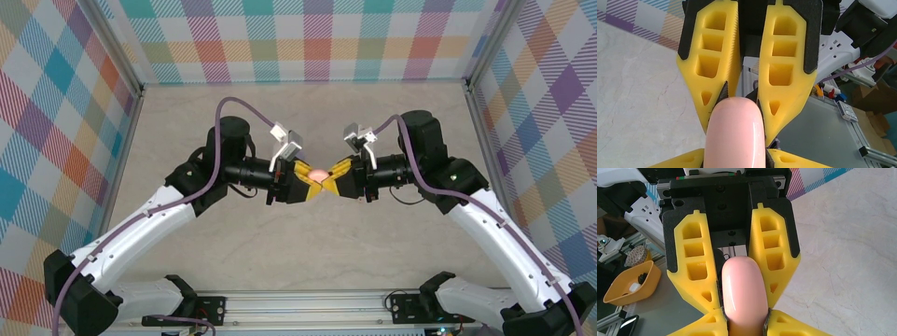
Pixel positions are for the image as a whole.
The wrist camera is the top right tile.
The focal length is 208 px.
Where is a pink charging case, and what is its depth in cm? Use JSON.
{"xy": [734, 134], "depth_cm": 6.3}
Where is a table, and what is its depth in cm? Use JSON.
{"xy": [623, 86], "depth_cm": 47.7}
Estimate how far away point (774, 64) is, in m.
0.092
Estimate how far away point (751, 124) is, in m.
0.067
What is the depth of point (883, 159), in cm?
71.8
